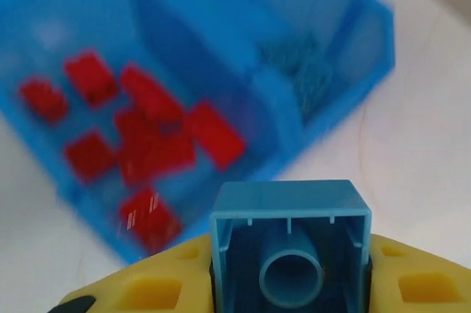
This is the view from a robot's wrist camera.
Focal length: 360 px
From the camera's view, does putting your hand on the right side of the red lego @ (x=92, y=78) and pushing move the red lego @ (x=92, y=78) toward the light blue lego @ (x=290, y=240)?
no

Which way does the light blue lego @ (x=290, y=240) slide in the picture if it's pulled away from the red lego @ (x=92, y=78), right or left?
right

Rotating the picture 90 degrees counterclockwise, which would sit farther left, the red lego @ (x=92, y=78) or the light blue lego @ (x=290, y=240)?
the red lego

Rejecting the object shown higher in the frame, which of the light blue lego @ (x=290, y=240) or the red lego @ (x=92, y=78) would be chosen?
the light blue lego

